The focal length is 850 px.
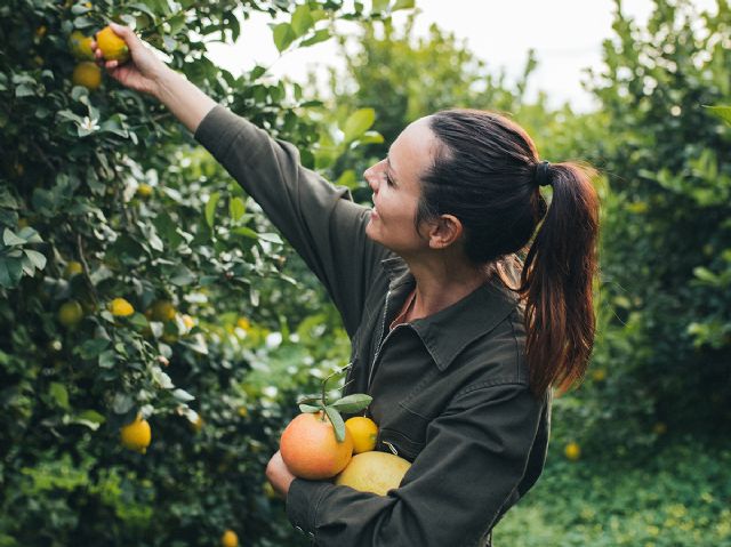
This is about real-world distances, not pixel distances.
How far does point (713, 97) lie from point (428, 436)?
10.8 ft

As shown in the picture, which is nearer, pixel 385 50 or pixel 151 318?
pixel 151 318

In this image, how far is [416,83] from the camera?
5.51 meters

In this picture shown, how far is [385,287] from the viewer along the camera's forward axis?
1.84 m

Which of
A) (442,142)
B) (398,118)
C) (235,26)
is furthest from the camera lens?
(398,118)

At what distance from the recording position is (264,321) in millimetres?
3590

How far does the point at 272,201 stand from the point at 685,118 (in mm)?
3130

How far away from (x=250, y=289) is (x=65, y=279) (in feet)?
1.44

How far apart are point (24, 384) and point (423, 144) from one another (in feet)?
4.51

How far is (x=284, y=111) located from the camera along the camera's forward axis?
2219 millimetres

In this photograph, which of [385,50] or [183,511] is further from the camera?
[385,50]

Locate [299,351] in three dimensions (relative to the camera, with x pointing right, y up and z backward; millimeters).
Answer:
(-263, -311, -3410)

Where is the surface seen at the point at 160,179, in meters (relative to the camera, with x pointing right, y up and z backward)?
(-0.61, 0.28, -2.53)

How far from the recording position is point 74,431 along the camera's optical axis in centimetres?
264

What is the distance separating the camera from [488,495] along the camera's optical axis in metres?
1.45

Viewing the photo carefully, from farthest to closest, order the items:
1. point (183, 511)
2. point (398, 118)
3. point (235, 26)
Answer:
point (398, 118)
point (183, 511)
point (235, 26)

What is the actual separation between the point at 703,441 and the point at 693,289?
3.10ft

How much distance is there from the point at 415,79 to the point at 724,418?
2881 mm

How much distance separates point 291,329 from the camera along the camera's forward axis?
414 centimetres

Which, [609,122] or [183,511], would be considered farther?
[609,122]

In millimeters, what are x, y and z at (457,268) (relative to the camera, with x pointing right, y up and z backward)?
(183, 9, -1696)

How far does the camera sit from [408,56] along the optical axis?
5777 millimetres

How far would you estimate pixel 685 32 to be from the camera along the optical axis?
14.3 feet
